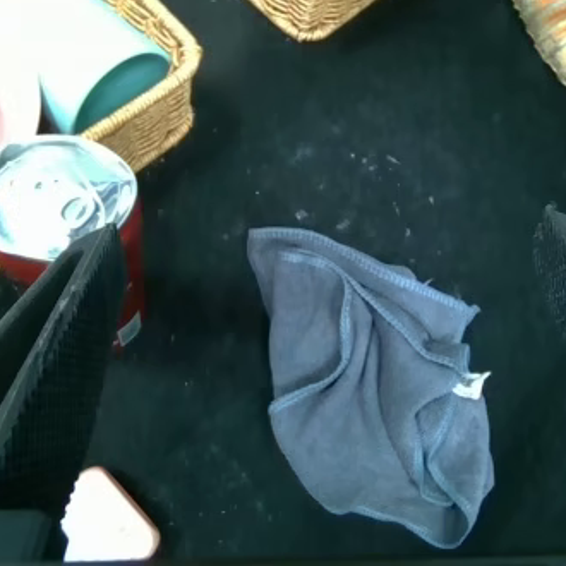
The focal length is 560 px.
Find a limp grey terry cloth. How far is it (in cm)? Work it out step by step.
Location: (376, 410)
Edges: (360, 253), (385, 520)
Apparent size = √((385 - 360)² + (520 - 253)²) = 268 px
Physical size ≈ 15.3 cm
Depth = focal length × physical size / apparent size = 560 × 15.3 / 268 = 32.0 cm
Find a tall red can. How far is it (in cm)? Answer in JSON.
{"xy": [57, 186], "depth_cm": 20.0}
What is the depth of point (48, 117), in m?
0.313
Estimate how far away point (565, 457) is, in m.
0.353
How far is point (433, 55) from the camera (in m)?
0.458
